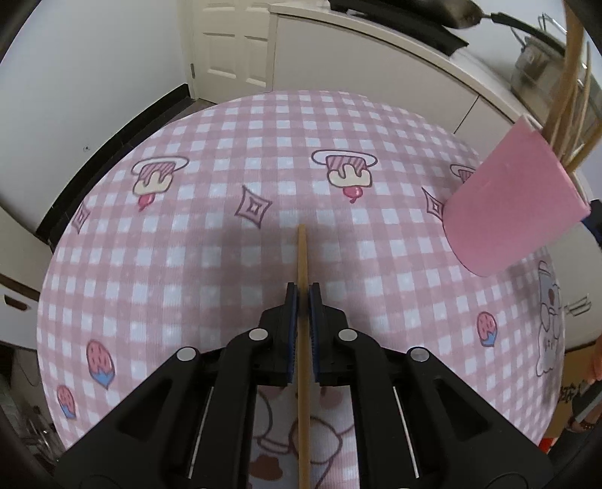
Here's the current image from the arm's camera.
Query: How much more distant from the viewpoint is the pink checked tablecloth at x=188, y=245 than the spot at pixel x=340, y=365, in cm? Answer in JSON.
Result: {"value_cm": 6.3}
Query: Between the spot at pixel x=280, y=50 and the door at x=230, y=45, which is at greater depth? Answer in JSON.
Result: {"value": "door at x=230, y=45"}
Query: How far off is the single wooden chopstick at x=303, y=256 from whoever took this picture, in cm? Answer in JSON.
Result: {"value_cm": 13.2}
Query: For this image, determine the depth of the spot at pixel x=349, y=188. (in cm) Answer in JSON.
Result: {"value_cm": 16.3}
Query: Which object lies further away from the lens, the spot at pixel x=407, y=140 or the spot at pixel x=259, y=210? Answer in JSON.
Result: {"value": "spot at pixel x=407, y=140"}
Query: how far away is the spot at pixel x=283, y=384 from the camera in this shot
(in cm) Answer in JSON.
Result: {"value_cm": 6.6}
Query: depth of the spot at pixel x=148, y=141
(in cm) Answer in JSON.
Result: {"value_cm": 16.6}
